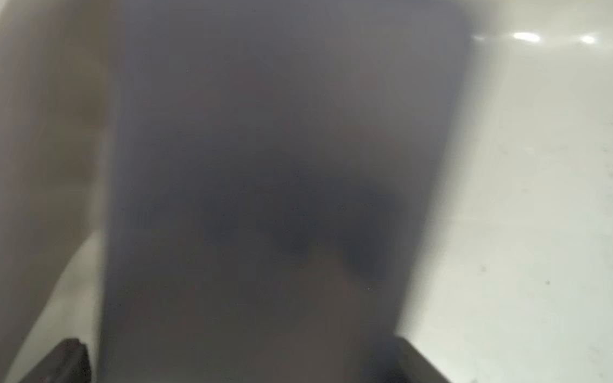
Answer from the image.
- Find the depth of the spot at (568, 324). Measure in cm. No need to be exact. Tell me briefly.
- The estimated depth of the spot at (568, 324) from the camera is 15 centimeters.
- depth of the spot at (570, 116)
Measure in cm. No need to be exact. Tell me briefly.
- The distance between the lens and the spot at (570, 116) is 14 centimeters.
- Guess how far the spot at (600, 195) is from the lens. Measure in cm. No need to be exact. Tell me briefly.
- The camera is separated from the spot at (600, 195) by 14 centimeters.
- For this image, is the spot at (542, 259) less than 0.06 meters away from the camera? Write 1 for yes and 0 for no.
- 0
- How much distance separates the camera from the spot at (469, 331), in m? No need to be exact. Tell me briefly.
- Relative to the camera, the spot at (469, 331) sits at a depth of 0.15 meters.
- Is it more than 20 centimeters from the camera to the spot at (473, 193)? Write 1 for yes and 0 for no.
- 0
